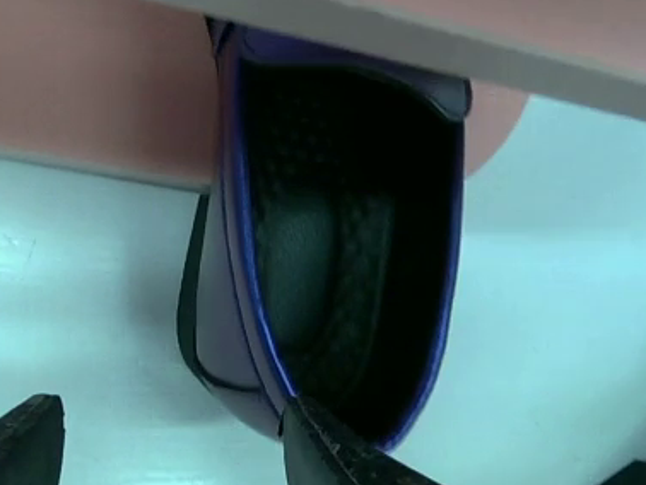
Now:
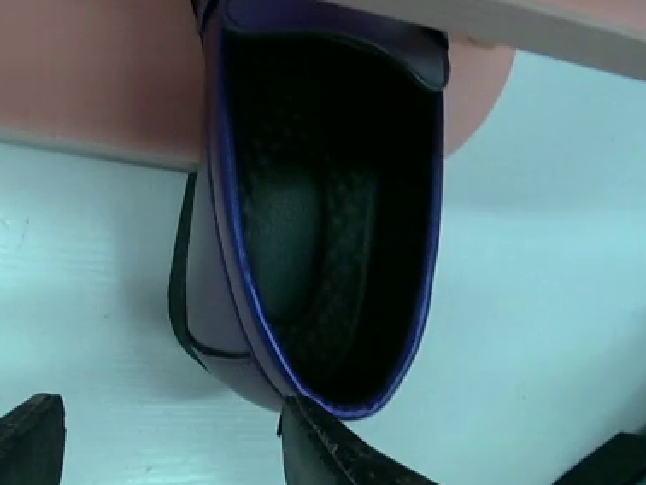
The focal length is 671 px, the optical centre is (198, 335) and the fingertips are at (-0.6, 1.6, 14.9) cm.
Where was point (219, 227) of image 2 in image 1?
[230, 251]
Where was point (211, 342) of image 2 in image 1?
[219, 372]
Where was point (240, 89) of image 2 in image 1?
[255, 119]
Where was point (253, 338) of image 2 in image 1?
[261, 365]
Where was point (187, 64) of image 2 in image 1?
[201, 89]
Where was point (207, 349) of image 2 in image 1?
[216, 379]
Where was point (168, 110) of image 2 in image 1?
[181, 132]
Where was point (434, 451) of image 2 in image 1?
[447, 479]
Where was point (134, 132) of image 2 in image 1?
[146, 154]
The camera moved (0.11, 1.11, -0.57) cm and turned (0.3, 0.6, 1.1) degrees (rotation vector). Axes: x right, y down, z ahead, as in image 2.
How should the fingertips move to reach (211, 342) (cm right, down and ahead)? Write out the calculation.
Same point in image 1: (219, 372)
Lens distortion: small
Without the rotation = (219, 372) rotated by (-0.3, -0.6, -1.1) degrees = (213, 375)
Parallax in y = 375 - 342 = 33 px
Pixels from centre = 375 - 335 = 40 px
Depth = (focal length × move down - pixels from centre × move ahead) / parallax = (671 × 1.11 - 40 × (-0.57)) / 33 = (744.81 - (-22.8)) / 33 = 767.61 / 33 = 23.3 cm
Right of the camera = (x - centre x) × depth / focal length = (211 - 198) × 23.3 / 671 = 0.5 cm
Down from the camera = (y - centre y) × depth / focal length = (342 - 335) × 23.3 / 671 = 0.2 cm
Offset = (right, down, depth) - fingertips = (0.5, 0.2, 23.3) - (-0.6, 1.6, 14.9) = (1.1, -1.4, 8.4) cm
Between the fingers? no
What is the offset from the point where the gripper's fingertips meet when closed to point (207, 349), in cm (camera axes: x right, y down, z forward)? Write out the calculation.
Same point in image 1: (216, 379)
Lens distortion: small
Without the rotation = (216, 379) rotated by (-0.3, -0.6, -1.1) degrees = (210, 382)
Parallax in y = 382 - 349 = 33 px
Pixels from centre = 382 - 335 = 47 px
Depth = (focal length × move down - pixels from centre × move ahead) / parallax = (671 × 1.11 - 47 × (-0.57)) / 33 = (744.81 - (-26.79)) / 33 = 771.6 / 33 = 23.4 cm
Right of the camera = (x - centre x) × depth / focal length = (207 - 198) × 23.4 / 671 = 0.3 cm
Down from the camera = (y - centre y) × depth / focal length = (349 - 335) × 23.4 / 671 = 0.5 cm
Offset = (right, down, depth) - fingertips = (0.3, 0.5, 23.4) - (-0.6, 1.6, 14.9) = (0.9, -1.1, 8.5) cm
Between the fingers? no
